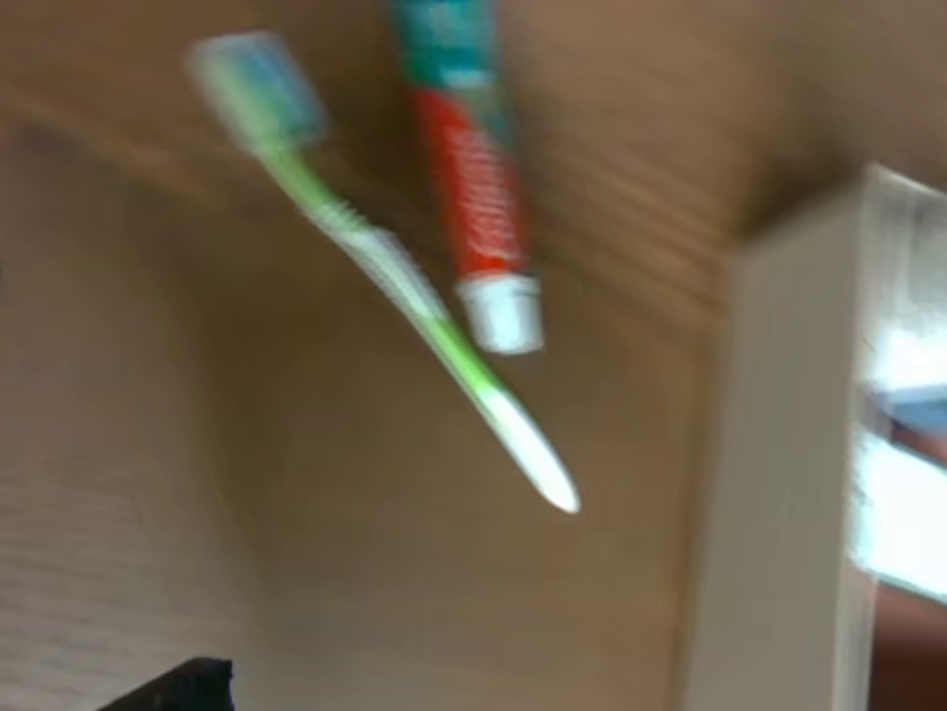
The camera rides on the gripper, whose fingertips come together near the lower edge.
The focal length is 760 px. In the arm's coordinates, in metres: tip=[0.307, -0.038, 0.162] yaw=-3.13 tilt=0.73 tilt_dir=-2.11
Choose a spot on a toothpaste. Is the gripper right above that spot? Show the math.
Toothpaste: pixel (493, 282)
Spot straight below the gripper: (358, 593)
Offset right in the image ~ 0.036 m
Offset up in the image ~ 0.106 m
Image right, in the arm's axes = (cos(yaw), sin(yaw)) = (cos(-3.13), sin(-3.13)) = (-1.000, -0.012)
Image up, in the arm's axes = (-sin(yaw), cos(yaw)) = (0.012, -1.000)
Move = offset right * image right + offset up * image up = 0.036 * (-1.000, -0.012) + 0.106 * (0.012, -1.000) = (-0.035, -0.106) m
New position = tip + move = (0.307, -0.038) + (-0.035, -0.106) = (0.272, -0.144) m
Distance to move = sqrt((-0.035)**2 + (-0.106)**2) = 0.112 m
Lined up (within 0.02 m)? 0.112 >= 0.02, so no
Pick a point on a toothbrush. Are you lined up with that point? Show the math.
Toothbrush: pixel (254, 83)
Spot straight below the gripper: (358, 593)
Offset right in the image ~ -0.044 m
Offset up in the image ~ 0.169 m
Image right, in the arm's axes = (cos(yaw), sin(yaw)) = (cos(-3.13), sin(-3.13)) = (-1.000, -0.012)
Image up, in the arm's axes = (-sin(yaw), cos(yaw)) = (0.012, -1.000)
Move = offset right * image right + offset up * image up = -0.044 * (-1.000, -0.012) + 0.169 * (0.012, -1.000) = (0.046, -0.168) m
New position = tip + move = (0.307, -0.038) + (0.046, -0.168) = (0.353, -0.206) m
Distance to move = sqrt(0.046**2 + (-0.168)**2) = 0.174 m
Lined up (within 0.02 m)? 0.174 >= 0.02, so no
